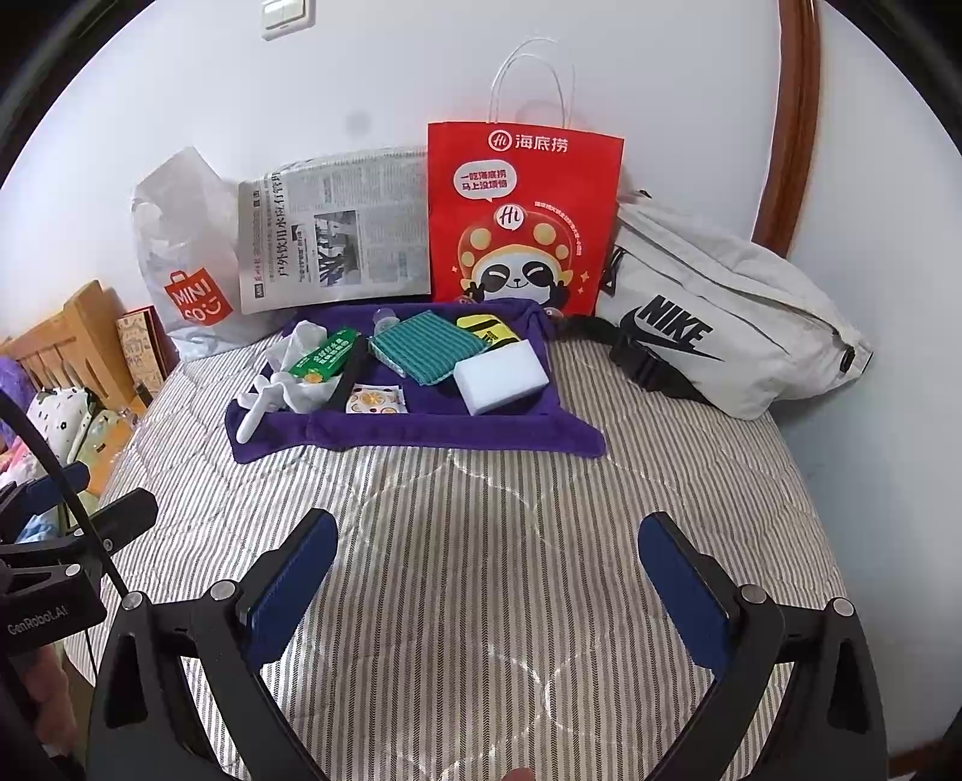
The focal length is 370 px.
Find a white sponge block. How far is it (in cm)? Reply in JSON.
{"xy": [502, 375], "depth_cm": 35.5}
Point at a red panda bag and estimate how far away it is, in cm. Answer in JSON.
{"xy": [522, 202], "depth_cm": 39.7}
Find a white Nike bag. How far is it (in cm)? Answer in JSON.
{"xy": [716, 304], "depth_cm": 36.1}
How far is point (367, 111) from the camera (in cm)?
36.3
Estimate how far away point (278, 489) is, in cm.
31.5
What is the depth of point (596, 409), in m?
0.403
